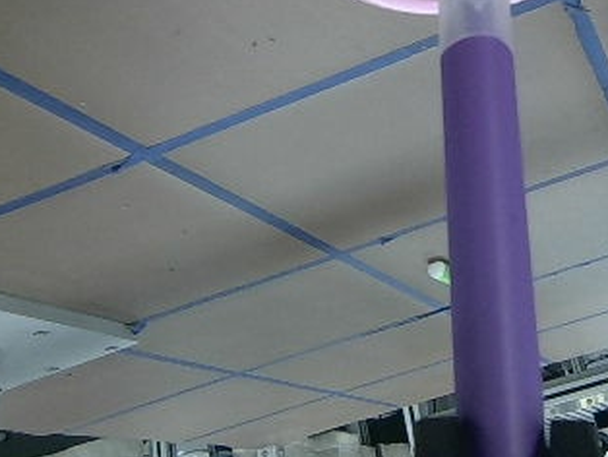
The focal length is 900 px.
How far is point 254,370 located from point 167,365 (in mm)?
128

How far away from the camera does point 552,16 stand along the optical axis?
1.404 ft

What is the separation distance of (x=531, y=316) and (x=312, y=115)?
1.127 feet

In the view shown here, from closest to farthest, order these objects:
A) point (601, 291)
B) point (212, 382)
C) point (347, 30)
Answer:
point (347, 30)
point (601, 291)
point (212, 382)

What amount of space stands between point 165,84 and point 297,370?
25.86 inches

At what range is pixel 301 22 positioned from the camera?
0.41 metres

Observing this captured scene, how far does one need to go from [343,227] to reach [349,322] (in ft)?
0.85

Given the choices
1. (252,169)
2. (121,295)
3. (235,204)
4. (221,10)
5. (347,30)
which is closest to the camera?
(221,10)

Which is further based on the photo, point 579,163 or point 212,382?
point 212,382

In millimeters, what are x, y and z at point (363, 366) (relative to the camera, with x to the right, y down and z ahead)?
(71, 164, 1089)

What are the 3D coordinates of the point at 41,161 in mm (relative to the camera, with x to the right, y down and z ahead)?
(-135, -36, 491)

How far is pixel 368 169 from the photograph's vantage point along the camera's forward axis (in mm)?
567

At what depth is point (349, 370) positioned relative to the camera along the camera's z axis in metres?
1.10

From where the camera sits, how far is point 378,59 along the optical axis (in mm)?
443

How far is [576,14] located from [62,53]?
9.52 inches

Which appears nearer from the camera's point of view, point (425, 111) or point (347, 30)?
point (347, 30)

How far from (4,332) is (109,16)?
1.245 ft

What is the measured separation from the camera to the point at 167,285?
0.71 meters

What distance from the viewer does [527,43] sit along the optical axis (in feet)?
1.47

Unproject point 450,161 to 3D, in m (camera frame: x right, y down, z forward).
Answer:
(0.028, -0.013, 0.171)

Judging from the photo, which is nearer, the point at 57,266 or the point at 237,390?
the point at 57,266

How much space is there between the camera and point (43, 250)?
0.60 metres

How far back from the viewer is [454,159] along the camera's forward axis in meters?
0.17
